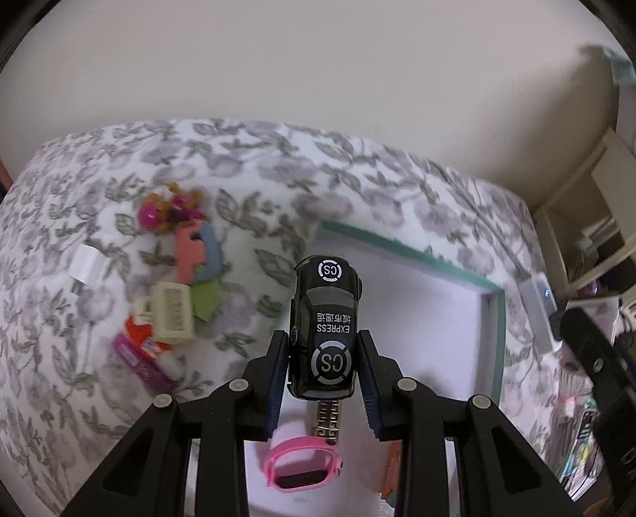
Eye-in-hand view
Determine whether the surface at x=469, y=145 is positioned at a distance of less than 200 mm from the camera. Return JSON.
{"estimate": false}
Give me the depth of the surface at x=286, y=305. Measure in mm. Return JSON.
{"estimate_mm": 233}
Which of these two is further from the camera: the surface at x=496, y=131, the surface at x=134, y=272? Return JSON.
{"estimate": "surface at x=496, y=131"}
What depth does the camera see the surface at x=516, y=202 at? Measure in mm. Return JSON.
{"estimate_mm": 374}
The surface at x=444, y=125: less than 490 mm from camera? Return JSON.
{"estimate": true}
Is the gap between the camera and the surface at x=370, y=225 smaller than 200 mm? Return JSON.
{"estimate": false}
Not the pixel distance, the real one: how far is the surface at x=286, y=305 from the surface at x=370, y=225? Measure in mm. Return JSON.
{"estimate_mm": 135}
